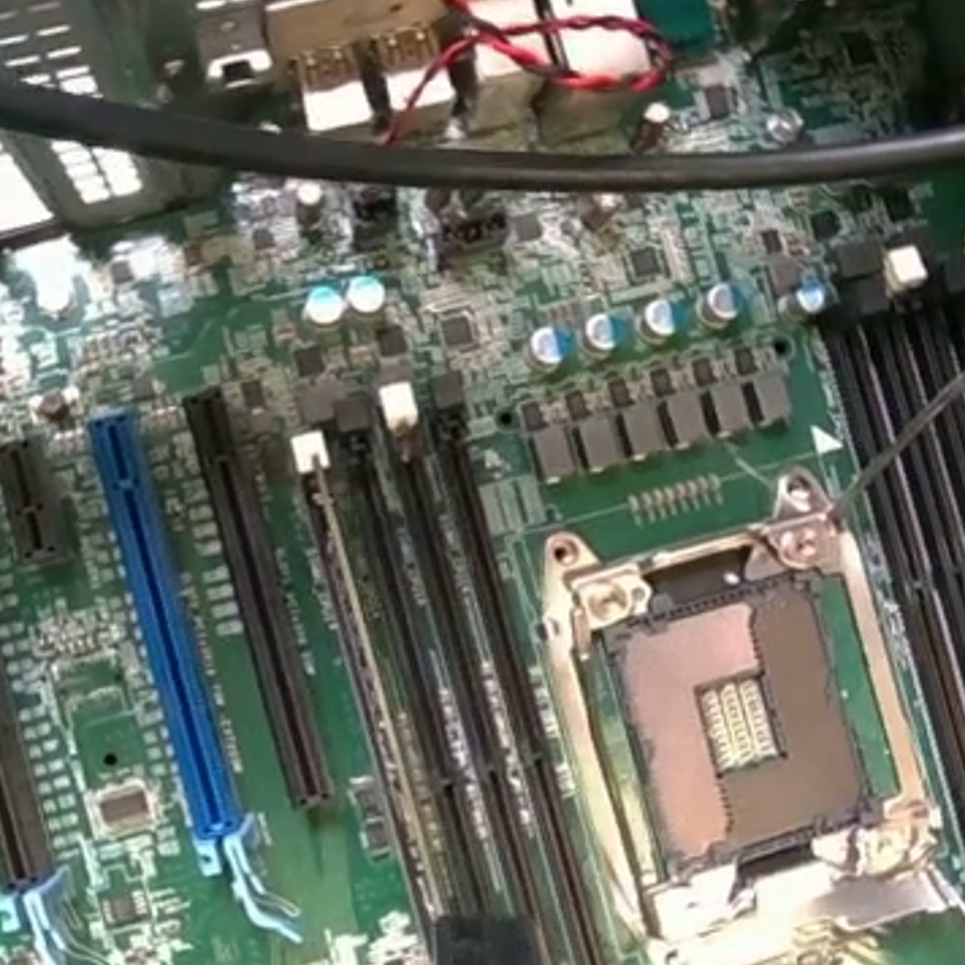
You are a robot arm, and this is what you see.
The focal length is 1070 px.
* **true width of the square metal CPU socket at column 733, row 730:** 7.8 centimeters
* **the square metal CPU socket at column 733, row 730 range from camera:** 24.1 centimeters
